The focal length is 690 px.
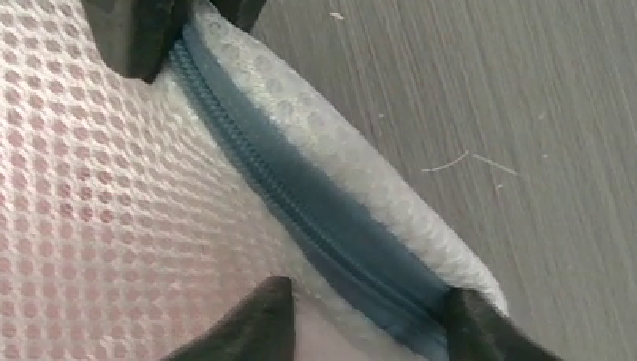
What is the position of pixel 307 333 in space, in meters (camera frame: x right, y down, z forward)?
(-0.002, 0.031, 0.140)

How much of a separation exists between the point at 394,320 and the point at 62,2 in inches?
3.36

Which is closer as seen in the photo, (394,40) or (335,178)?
(335,178)

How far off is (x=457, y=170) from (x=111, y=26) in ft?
0.763

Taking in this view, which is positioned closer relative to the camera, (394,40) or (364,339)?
(364,339)

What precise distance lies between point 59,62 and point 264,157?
0.136 ft

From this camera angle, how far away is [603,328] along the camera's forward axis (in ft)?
1.108

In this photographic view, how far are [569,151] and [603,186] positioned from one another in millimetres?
28

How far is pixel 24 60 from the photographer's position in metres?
0.126

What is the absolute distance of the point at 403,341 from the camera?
0.141m

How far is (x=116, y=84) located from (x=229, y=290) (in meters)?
0.044

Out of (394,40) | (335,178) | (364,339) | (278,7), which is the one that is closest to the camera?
(335,178)

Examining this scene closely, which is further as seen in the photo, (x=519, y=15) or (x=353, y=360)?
(x=519, y=15)

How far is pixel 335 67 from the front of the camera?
0.307 metres

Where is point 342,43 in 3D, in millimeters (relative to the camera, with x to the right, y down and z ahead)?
(12, -61, 311)

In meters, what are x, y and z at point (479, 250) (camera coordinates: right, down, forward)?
(0.077, 0.033, 0.316)

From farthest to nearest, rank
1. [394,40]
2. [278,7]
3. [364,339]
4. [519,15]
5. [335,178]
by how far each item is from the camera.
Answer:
1. [519,15]
2. [394,40]
3. [278,7]
4. [364,339]
5. [335,178]

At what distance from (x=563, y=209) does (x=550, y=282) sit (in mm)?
40

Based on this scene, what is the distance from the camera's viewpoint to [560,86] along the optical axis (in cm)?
35.9

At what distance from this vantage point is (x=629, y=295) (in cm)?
35.0

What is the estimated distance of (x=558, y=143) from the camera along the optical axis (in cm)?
35.1

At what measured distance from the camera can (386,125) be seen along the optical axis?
31.1 cm

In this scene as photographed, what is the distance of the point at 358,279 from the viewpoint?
0.131 meters
